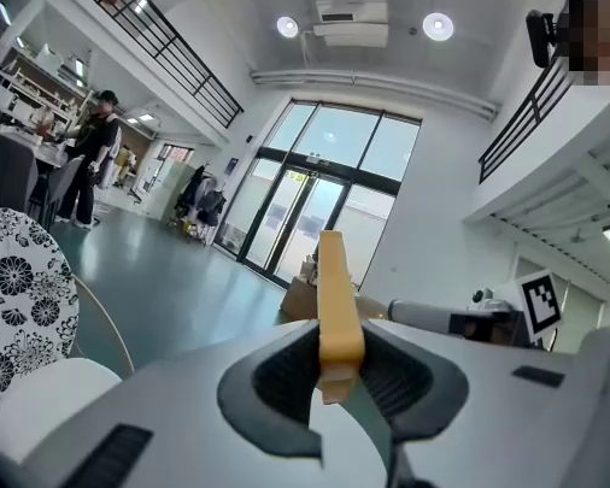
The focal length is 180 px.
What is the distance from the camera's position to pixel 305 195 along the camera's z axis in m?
3.63

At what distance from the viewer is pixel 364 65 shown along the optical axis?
3036 mm

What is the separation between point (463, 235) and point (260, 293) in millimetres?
3361

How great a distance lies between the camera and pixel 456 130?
2.39 meters

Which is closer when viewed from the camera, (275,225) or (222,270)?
(222,270)

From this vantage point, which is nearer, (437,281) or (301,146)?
(437,281)

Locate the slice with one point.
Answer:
[336,298]

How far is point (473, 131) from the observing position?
2.24 meters

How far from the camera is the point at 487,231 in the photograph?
2.06m

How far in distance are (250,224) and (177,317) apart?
9.045 ft

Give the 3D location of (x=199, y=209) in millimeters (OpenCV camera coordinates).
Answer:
(-2163, -682, 3501)

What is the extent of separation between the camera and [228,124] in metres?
4.39

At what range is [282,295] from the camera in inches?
123.09

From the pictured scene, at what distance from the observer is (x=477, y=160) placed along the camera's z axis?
2194mm

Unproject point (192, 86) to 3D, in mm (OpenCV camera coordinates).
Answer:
(-2687, -3450, 3016)

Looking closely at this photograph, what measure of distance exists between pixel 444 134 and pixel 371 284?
10.435 ft

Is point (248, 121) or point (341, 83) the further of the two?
point (248, 121)

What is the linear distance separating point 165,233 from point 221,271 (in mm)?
1664
